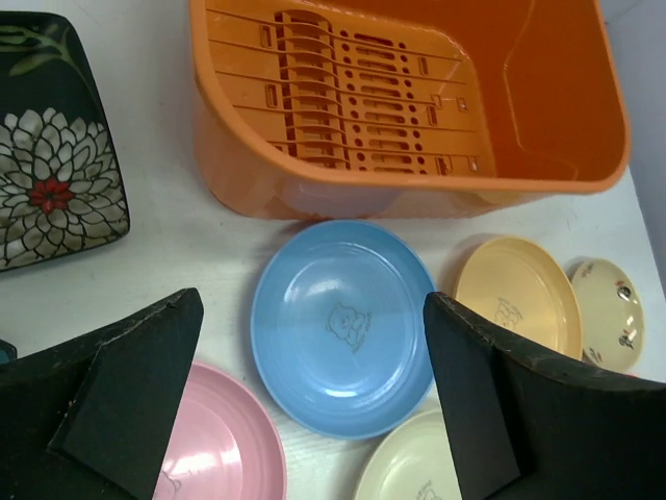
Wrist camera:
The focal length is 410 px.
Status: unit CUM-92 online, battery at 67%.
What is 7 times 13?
It's 91

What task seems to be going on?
Tidying

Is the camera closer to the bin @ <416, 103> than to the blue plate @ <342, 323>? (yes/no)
no

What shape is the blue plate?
Round

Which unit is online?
Unit CUM-92

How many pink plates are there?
There is one pink plate.

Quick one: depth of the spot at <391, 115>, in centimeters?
45.5 cm

